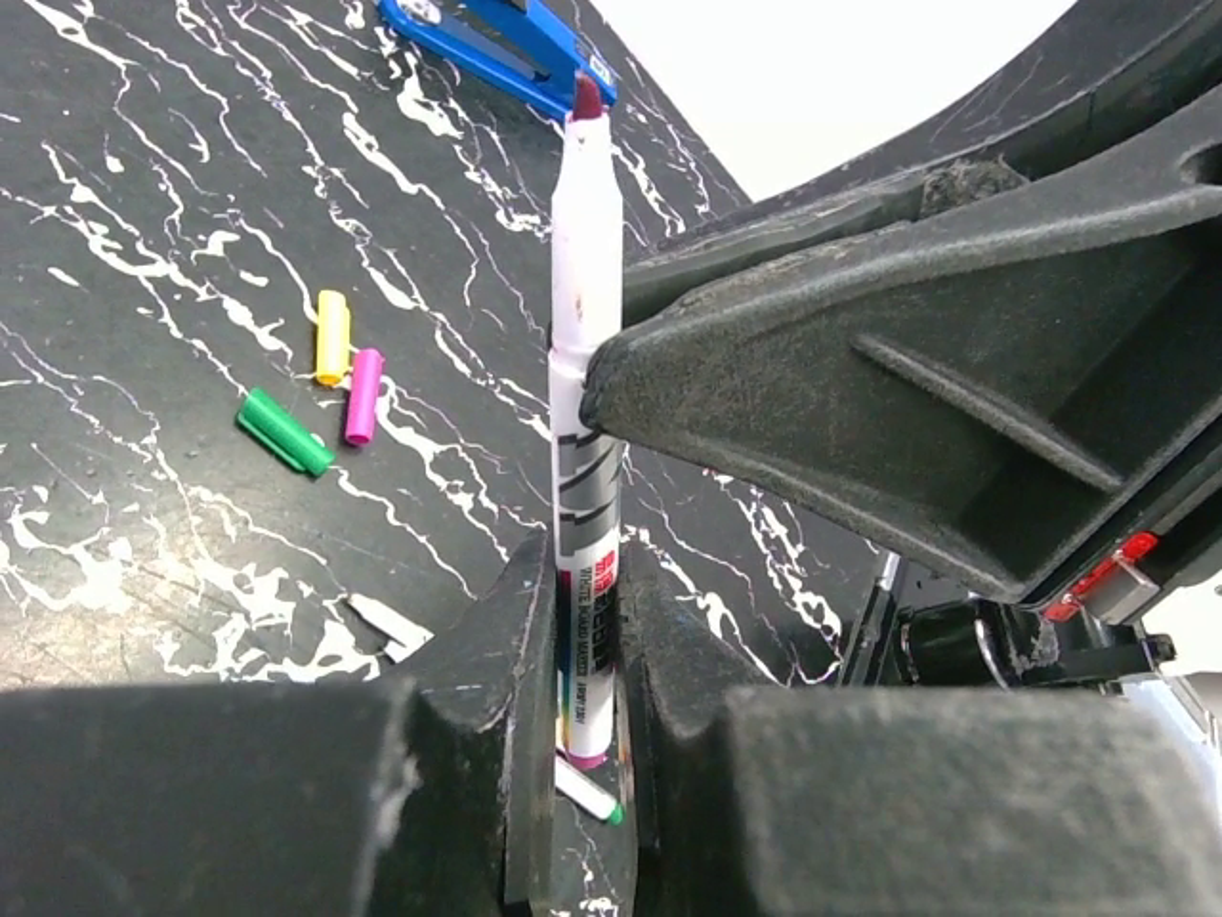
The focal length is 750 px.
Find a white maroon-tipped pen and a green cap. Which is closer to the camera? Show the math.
White maroon-tipped pen: pixel (583, 287), depth ~ 8.8 cm
Green cap: pixel (283, 430), depth ~ 29.4 cm
Compare the depths: 8.8 < 29.4
Closer to the camera: white maroon-tipped pen
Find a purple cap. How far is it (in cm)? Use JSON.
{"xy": [365, 396], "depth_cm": 31.9}
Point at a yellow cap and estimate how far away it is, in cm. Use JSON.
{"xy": [335, 339], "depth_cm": 32.4}
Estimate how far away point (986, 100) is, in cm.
11.5
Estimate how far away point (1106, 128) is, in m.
0.108
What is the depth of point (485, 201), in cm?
42.5
